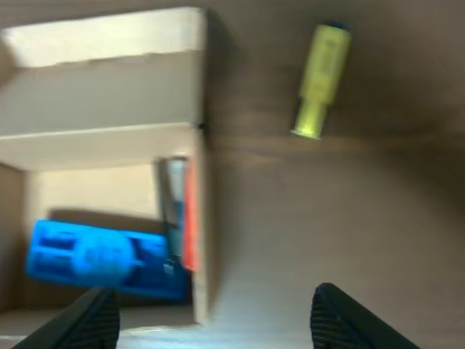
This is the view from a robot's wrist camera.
Operator: Relative to my fingertips, how far to the side is the yellow highlighter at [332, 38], in m?
Robot: right by 0.110 m
Operator: From the jaws, how far left or right is the box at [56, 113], in m?
Robot: left by 0.123 m
Operator: Range to the yellow highlighter, in m?
Robot: 0.342 m
Operator: Project the fingertip-to-box vector onto the approach axis: how long is it, in m?
Robot: 0.203 m
Operator: What vertical correction in the tool frame aligns the tool tip with the yellow highlighter, in m?
Robot: up by 0.050 m
